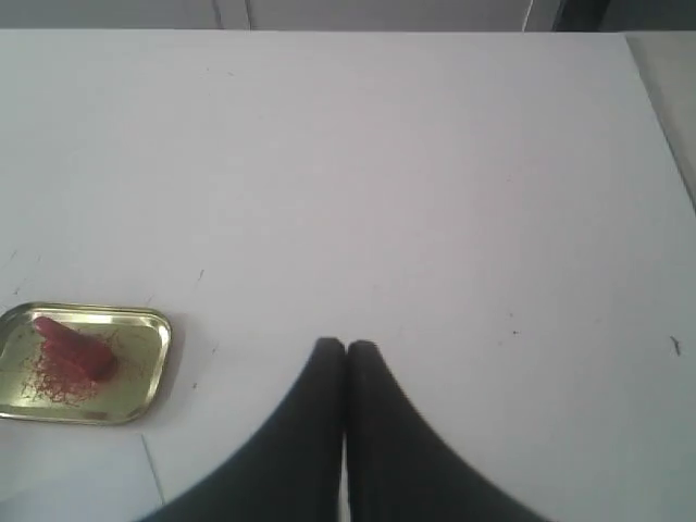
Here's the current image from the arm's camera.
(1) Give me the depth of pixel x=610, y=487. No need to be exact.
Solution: roughly 34 centimetres
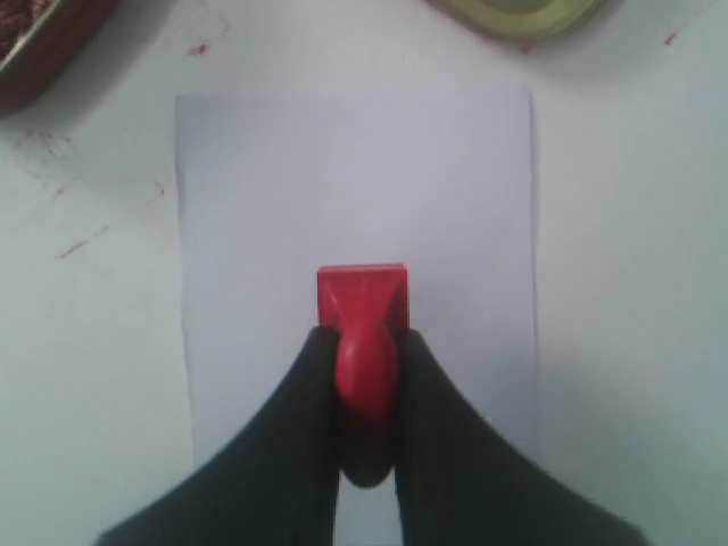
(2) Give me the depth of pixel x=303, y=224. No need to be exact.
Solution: roughly 18 centimetres
